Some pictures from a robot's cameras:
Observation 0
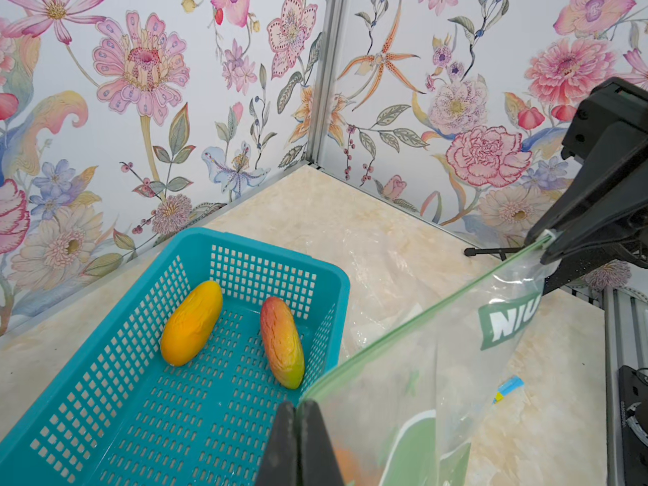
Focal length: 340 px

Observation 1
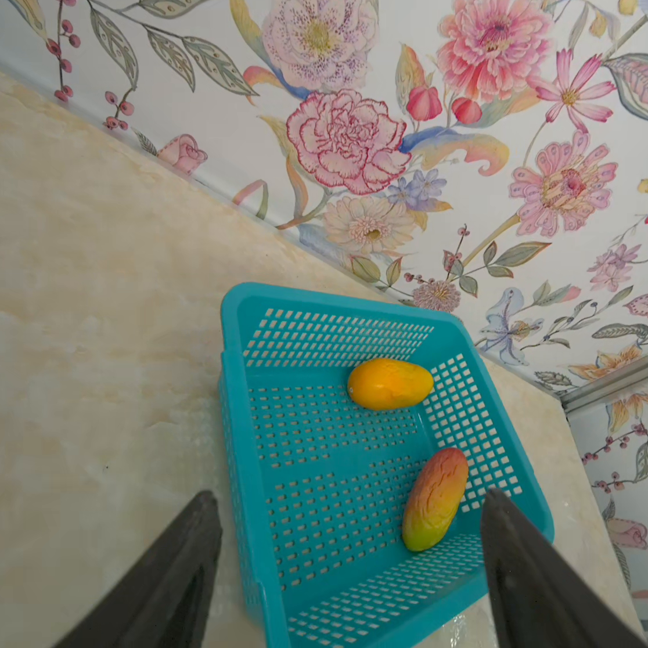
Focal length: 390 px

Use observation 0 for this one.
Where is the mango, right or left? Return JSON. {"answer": "left"}
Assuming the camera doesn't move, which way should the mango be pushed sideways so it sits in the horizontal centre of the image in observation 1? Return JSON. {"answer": "left"}
